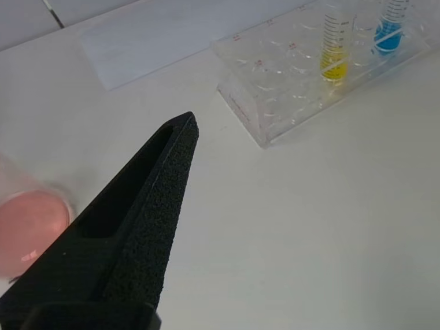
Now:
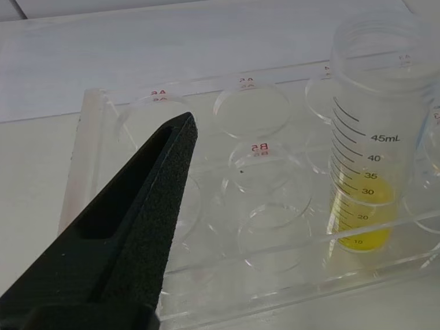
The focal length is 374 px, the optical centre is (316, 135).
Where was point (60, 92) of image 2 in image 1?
[136, 63]
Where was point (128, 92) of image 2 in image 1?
[177, 52]
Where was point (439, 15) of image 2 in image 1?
out of view
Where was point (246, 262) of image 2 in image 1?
[288, 107]
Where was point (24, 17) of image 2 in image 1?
[62, 26]
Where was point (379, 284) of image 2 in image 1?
[346, 99]
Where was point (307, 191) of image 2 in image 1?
[300, 72]
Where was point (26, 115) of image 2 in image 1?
[125, 80]
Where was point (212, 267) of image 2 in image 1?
[274, 114]
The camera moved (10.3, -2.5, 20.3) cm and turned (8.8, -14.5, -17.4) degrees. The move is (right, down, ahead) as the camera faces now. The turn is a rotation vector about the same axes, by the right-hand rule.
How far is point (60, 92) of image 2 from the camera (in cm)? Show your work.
Same point in image 1: (136, 63)
Lens distortion: small
With the camera's turn undone = (136, 63) rotated by (-8.8, 14.5, 17.4) degrees = (262, 92)
Parallax in x = 262 - 60 = 202 px
Pixels from centre = 262 - 316 = -54 px
Depth = (focal length * move right - pixels from centre * move ahead) / parallax = (374 * 10.3 - (-54) * 20.3) / 202 = (3852.2 - (-1096.2)) / 202 = 4948.4 / 202 = 24.5 cm
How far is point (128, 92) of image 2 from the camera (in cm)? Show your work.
Same point in image 1: (177, 52)
Lens distortion: small
With the camera's turn undone = (177, 52) rotated by (-8.8, 14.5, 17.4) degrees = (298, 92)
Parallax in x = 298 - 128 = 170 px
Pixels from centre = 298 - 316 = -18 px
Depth = (focal length * move right - pixels from centre * move ahead) / parallax = (374 * 10.3 - (-18) * 20.3) / 170 = (3852.2 - (-365.4)) / 170 = 4217.6 / 170 = 24.8 cm
